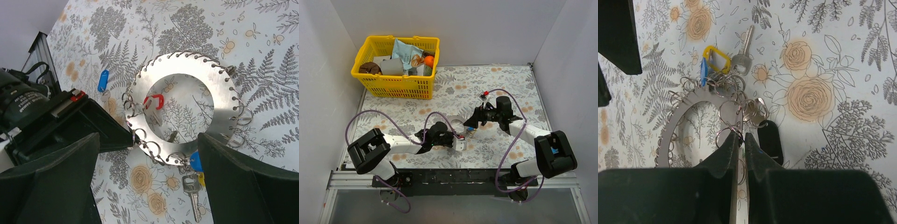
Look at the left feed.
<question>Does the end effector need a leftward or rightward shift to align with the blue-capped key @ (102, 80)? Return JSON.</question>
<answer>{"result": "left"}</answer>
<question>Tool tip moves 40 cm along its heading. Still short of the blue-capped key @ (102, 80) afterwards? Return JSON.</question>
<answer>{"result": false}</answer>
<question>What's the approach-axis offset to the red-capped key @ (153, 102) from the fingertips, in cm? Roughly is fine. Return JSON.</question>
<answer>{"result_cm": 11}</answer>
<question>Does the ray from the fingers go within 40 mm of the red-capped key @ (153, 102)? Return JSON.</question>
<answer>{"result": false}</answer>
